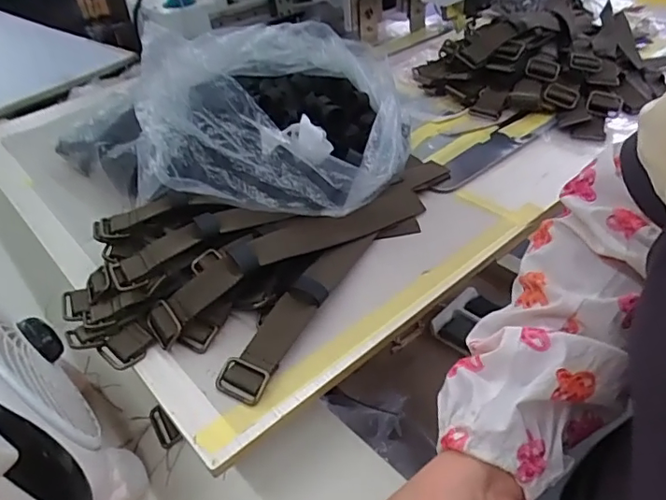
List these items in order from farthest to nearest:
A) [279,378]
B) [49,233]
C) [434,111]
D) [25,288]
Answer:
[434,111] > [25,288] > [49,233] > [279,378]

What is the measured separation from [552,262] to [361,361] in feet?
0.603

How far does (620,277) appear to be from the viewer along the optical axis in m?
0.327

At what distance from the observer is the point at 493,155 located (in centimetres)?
68.9

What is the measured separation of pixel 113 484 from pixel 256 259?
8.46 inches

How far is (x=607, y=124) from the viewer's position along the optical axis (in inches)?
28.30

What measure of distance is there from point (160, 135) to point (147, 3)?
725mm

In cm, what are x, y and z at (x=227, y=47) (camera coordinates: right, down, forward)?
(-12.5, -24.0, 62.9)

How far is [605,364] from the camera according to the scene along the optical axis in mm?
302

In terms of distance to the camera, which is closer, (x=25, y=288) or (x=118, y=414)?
(x=118, y=414)

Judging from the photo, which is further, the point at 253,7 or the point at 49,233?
the point at 253,7

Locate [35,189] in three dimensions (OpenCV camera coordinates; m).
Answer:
(-0.402, -0.082, 0.717)

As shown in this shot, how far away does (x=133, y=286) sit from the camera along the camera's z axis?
48.8 centimetres

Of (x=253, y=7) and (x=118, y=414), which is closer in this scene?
(x=118, y=414)

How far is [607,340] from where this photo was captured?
1.025ft

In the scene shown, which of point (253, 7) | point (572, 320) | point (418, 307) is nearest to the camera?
point (572, 320)

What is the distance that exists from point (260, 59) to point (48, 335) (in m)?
0.422

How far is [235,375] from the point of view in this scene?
0.441 m

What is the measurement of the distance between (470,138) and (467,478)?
1.706 feet

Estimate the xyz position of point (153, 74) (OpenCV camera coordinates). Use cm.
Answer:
(-18.1, -17.8, 53.8)

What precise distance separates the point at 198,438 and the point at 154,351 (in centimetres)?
10.4

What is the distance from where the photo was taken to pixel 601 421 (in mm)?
316

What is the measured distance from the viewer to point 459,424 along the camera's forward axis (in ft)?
0.971
